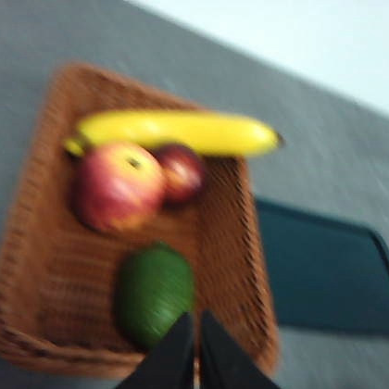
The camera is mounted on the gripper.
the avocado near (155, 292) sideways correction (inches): left by 1.2
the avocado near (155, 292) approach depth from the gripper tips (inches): 5.8
